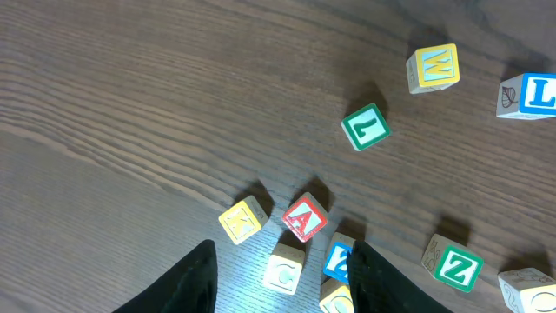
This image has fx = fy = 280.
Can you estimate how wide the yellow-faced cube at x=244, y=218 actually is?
Around 3.8 cm
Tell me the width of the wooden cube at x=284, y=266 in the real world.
Around 2.9 cm
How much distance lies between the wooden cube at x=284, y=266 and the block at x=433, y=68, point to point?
Around 20.3 cm
